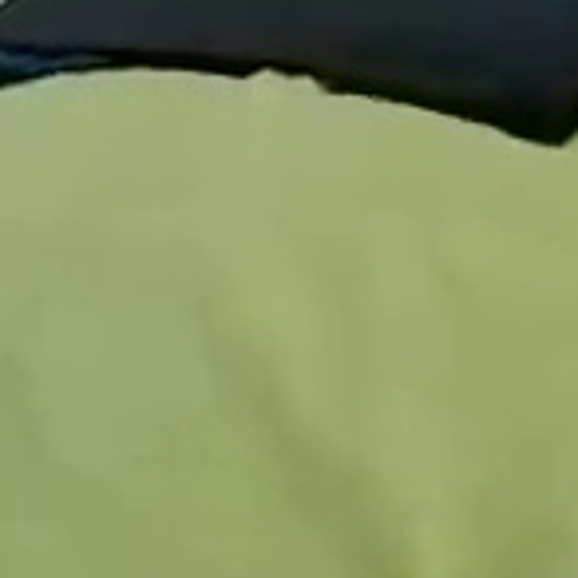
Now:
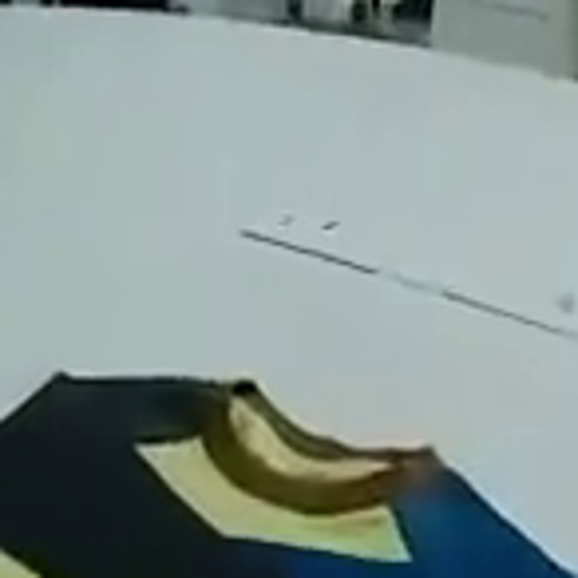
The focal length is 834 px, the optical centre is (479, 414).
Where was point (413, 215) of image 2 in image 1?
out of view
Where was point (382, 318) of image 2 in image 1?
out of view
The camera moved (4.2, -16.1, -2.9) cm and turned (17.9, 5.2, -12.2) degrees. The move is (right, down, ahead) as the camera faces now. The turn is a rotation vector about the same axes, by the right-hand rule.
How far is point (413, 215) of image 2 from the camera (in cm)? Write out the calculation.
Match in image 1: out of view, so can't triangulate
Depth by eye ~ 67.2 cm
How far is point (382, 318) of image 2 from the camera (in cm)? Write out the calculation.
Match in image 1: out of view, so can't triangulate
Depth by eye ~ 54.4 cm
